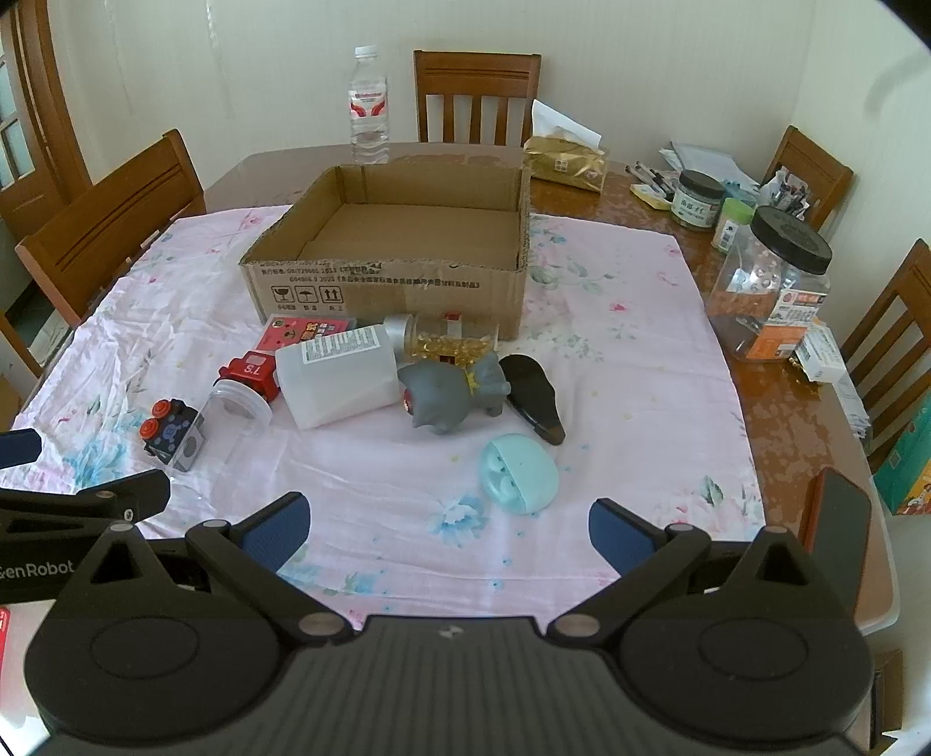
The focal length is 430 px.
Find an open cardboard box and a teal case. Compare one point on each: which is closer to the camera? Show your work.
Open cardboard box: pixel (384, 291), depth ≈ 35.1 cm
Teal case: pixel (518, 474), depth ≈ 27.8 cm
Compare the depths: 27.8 < 35.1
Closer to the camera: teal case
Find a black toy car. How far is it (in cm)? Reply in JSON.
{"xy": [172, 434], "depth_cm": 29.0}
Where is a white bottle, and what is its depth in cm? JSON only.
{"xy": [338, 378], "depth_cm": 29.2}
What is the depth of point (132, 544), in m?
0.067
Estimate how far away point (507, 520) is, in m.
0.281
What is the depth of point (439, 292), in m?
0.344
